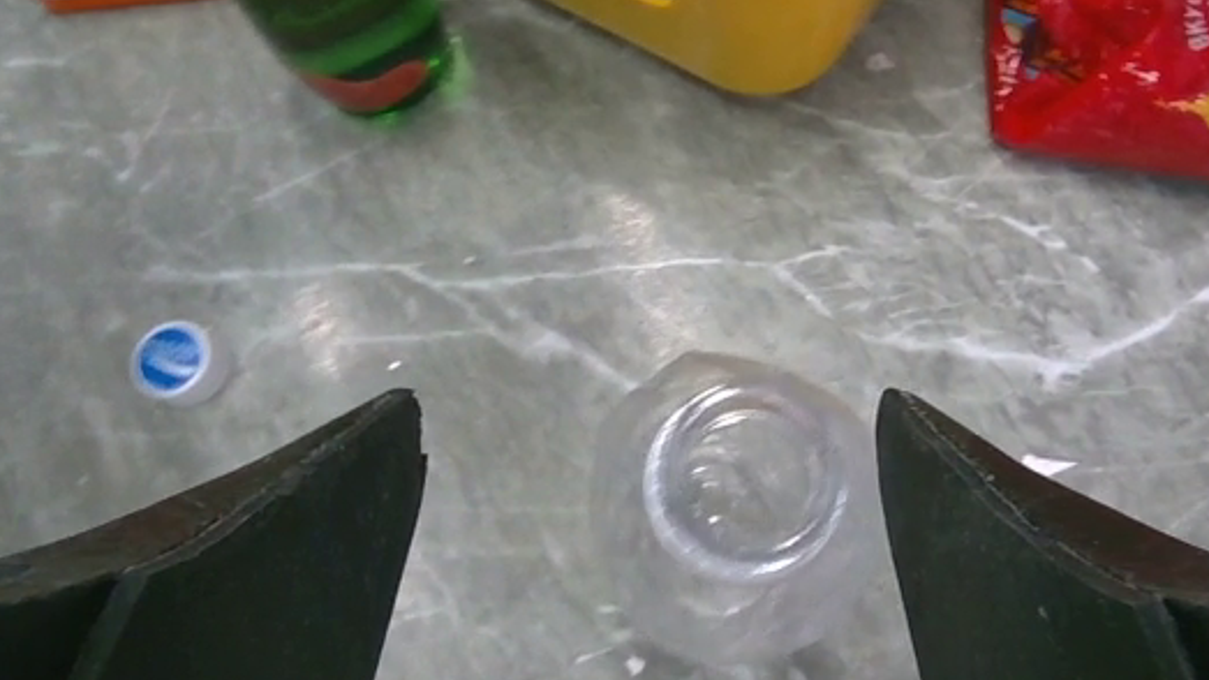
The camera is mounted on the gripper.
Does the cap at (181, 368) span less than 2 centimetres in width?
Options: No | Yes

No

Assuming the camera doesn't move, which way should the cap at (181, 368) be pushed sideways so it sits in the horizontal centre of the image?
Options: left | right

right

